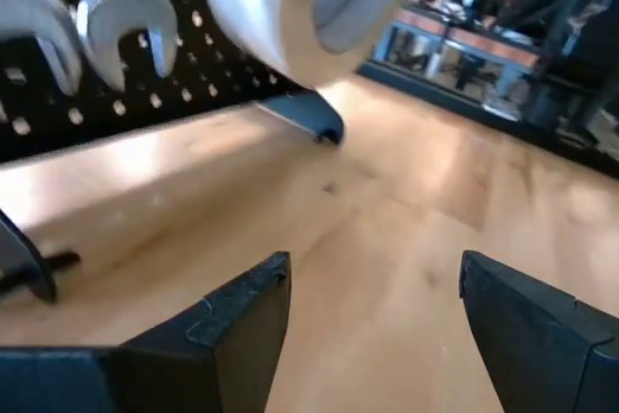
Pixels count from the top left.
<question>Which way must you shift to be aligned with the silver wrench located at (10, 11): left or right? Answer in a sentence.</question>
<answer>Relative to the end effector, the silver wrench located at (10, 11) falls on the left.</answer>
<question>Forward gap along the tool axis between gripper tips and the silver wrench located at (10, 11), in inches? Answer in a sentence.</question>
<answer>The gripper's remaining advance to be level with the silver wrench located at (10, 11) is 2.6 inches.</answer>
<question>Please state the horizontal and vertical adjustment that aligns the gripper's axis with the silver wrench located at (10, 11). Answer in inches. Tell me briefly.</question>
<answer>You'd move 5.5 inches left and 2.9 inches up.</answer>
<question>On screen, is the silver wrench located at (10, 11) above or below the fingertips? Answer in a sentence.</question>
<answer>In the shot, the silver wrench located at (10, 11) is above the fingertips.</answer>
